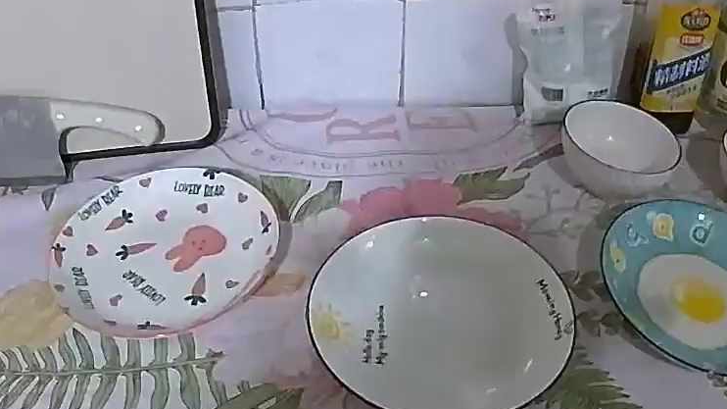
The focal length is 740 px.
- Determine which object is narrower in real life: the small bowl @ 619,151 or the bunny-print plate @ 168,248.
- The small bowl
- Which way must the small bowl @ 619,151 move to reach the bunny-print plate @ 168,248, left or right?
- Left
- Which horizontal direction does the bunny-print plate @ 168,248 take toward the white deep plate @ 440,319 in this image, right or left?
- Right
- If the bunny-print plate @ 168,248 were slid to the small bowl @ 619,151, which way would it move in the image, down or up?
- Up
